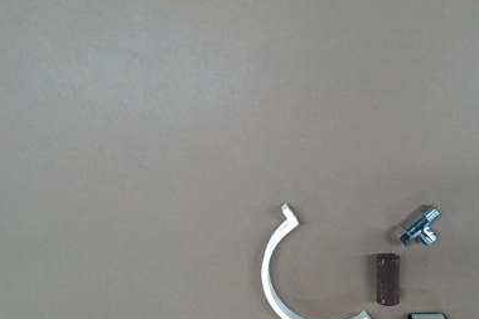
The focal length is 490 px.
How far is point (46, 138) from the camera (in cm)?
60.4
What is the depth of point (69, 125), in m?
0.601
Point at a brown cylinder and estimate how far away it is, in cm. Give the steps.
Location: (388, 262)
Edge pixels: (388, 254), (388, 305)
Size in pixels = 305 - 254 = 51 px
Actual size ≈ 6.5 cm
Depth = focal length × actual size / size in pixels = 490 × 6.5 / 51 = 62.5 cm
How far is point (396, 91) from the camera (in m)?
0.593
